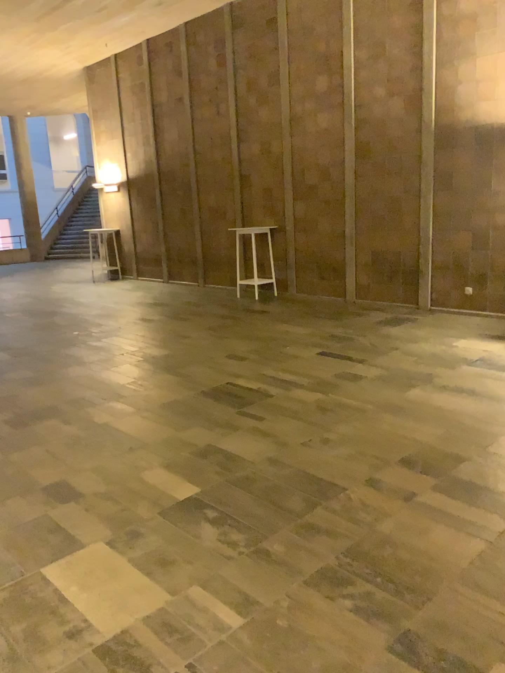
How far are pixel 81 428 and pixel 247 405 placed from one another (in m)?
1.25

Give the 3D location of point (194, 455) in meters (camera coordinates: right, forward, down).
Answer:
(-0.36, 3.54, 0.80)

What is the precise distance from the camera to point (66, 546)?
2619 mm

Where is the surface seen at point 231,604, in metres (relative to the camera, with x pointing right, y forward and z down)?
(-0.08, 2.18, 1.08)

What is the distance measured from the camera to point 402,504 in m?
2.83

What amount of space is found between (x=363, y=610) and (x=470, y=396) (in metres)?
2.58

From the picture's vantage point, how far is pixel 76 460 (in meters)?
3.53

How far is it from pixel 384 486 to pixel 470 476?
0.51 metres

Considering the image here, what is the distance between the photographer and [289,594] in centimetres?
223

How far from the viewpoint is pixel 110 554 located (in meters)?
2.54

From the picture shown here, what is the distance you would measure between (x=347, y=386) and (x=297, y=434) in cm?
103

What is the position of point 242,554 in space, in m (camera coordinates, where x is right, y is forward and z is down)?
(-0.04, 2.49, 1.01)

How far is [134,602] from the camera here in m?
2.22

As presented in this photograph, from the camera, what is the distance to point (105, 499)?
303 centimetres

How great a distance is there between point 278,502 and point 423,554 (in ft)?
2.57

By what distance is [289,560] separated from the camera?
2.44m

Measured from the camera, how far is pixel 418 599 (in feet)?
7.11
